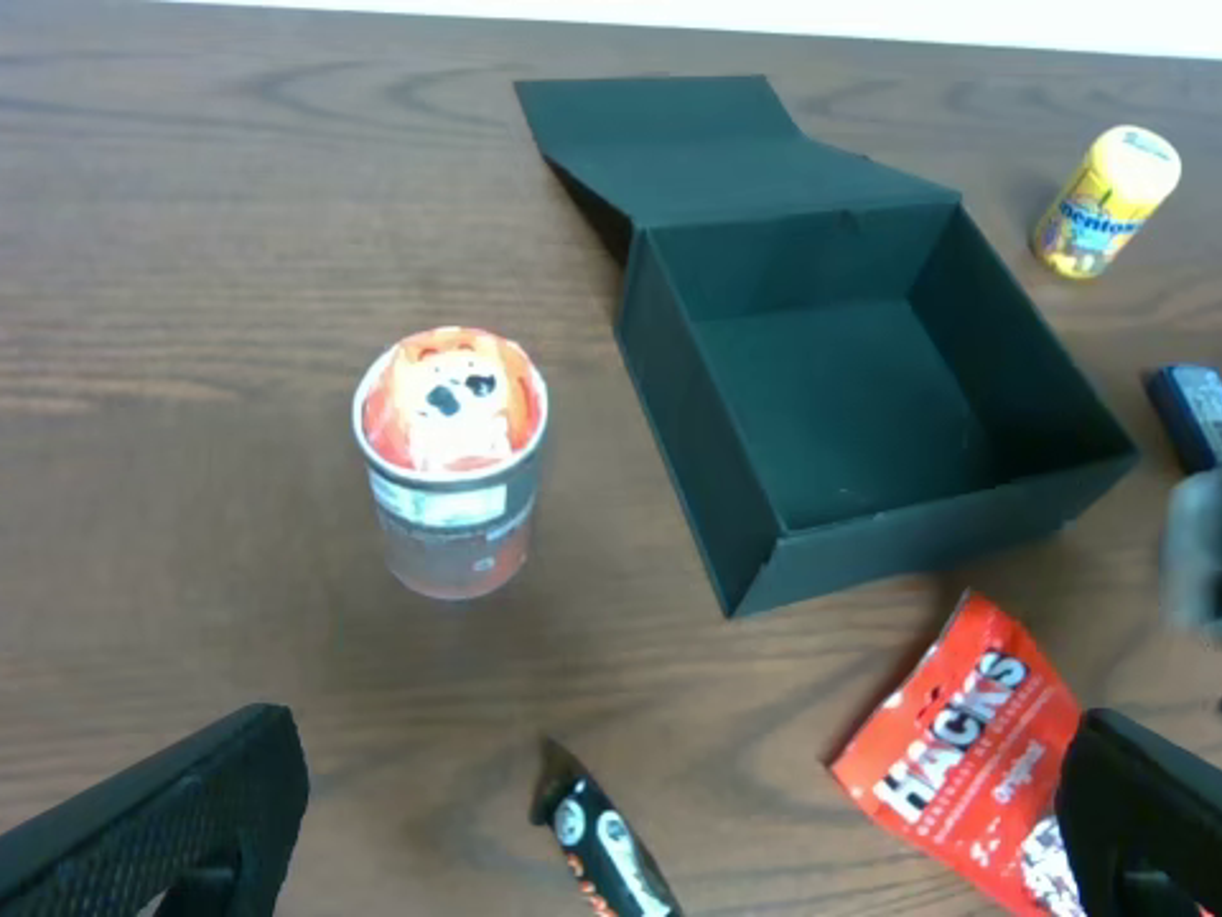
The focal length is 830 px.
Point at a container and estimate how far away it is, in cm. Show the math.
Location: (451, 403)
Opposite edges: (363, 450), (537, 475)
Apparent span = √((537 - 363)² + (475 - 450)²) = 176 px
Physical span ≈ 6.3 cm
Depth = focal length × physical span / apparent span = 830 × 6.3 / 176 = 29.7 cm
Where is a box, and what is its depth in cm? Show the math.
Location: (892, 436)
Opposite edges: (630, 370), (978, 231)
Apparent span = √((978 - 630)² + (370 - 231)²) = 375 px
Physical span ≈ 21.0 cm
Depth = focal length × physical span / apparent span = 830 × 21.0 / 375 = 46.5 cm
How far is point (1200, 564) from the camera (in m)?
0.211
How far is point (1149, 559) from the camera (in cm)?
45.6
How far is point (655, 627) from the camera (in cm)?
37.6
